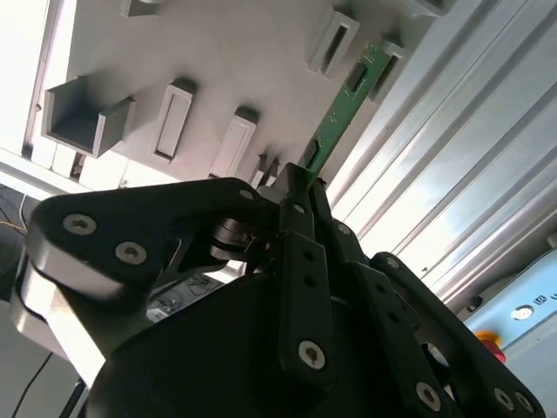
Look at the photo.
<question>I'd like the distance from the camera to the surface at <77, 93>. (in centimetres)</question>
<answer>23.4 cm</answer>
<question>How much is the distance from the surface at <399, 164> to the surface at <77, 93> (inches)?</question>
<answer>9.5 in</answer>
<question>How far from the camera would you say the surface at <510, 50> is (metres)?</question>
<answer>0.225 m</answer>
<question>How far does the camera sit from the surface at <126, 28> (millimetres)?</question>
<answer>221 mm</answer>
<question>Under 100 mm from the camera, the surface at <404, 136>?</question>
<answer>No</answer>
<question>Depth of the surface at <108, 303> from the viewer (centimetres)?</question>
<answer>7.0 cm</answer>
